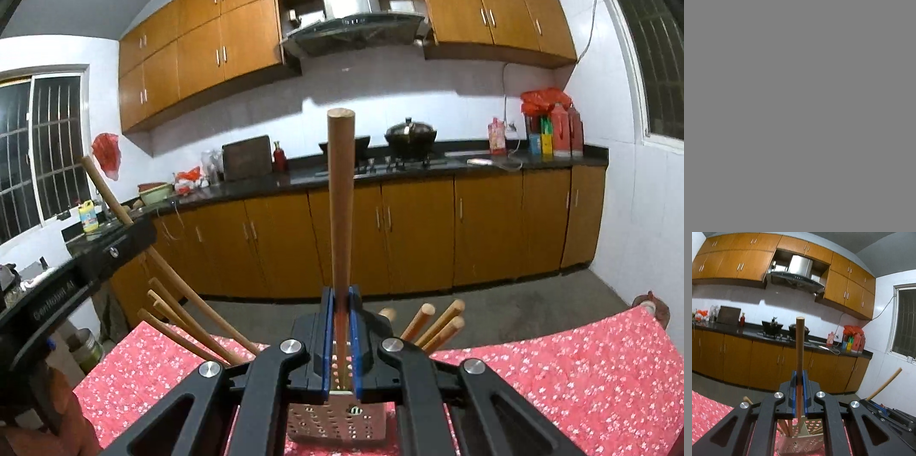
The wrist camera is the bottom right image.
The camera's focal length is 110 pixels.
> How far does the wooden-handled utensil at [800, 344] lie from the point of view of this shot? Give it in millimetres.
93mm
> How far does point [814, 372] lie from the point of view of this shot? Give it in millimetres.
1490mm
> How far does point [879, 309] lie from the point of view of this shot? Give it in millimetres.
1684mm
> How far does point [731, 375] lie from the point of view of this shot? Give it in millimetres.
1199mm
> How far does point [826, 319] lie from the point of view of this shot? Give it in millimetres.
1990mm
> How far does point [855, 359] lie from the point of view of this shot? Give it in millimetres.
1642mm
